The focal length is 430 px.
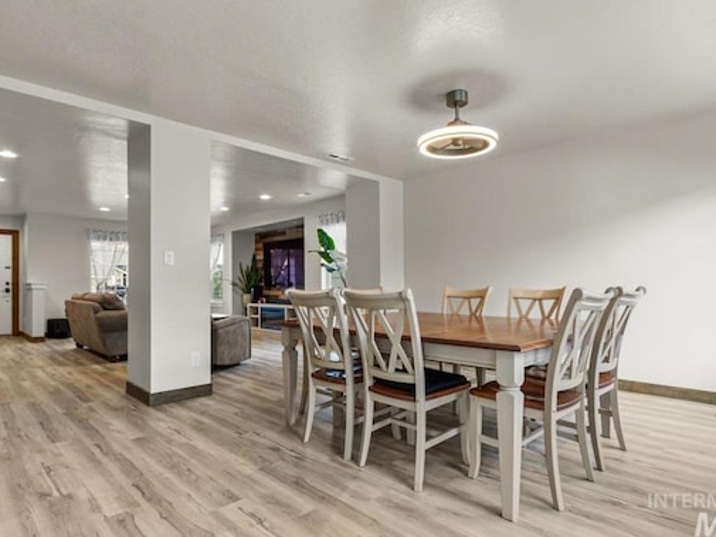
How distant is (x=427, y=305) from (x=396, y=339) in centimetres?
355

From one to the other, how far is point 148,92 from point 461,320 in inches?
107

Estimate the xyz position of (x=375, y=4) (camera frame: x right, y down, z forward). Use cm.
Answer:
(9, -130, 214)

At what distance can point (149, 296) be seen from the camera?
3.42 meters

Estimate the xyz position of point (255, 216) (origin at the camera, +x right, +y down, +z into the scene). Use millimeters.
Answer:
(-2019, -1036, 8586)

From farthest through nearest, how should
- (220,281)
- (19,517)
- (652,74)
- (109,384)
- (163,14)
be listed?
1. (220,281)
2. (109,384)
3. (652,74)
4. (163,14)
5. (19,517)

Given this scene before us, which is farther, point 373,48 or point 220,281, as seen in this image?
point 220,281

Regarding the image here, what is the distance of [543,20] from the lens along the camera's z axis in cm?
225

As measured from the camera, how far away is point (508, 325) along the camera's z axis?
102 inches

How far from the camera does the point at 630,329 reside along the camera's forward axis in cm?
377

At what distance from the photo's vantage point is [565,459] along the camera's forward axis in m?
2.29

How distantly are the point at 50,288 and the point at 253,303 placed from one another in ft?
11.8

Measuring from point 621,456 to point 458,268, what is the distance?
299 centimetres

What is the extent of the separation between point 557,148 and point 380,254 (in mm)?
2352

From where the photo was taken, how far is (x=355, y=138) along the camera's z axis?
13.5 ft

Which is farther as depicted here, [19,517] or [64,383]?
[64,383]

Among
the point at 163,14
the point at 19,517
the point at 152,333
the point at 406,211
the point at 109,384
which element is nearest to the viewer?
the point at 19,517

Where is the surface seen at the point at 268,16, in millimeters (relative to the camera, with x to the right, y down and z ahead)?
(-459, -1303, 2253)

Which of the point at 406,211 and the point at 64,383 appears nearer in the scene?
the point at 64,383

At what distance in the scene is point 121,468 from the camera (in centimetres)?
225

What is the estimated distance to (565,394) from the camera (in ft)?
6.53

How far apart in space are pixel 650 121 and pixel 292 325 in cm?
343

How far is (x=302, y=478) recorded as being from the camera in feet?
6.92
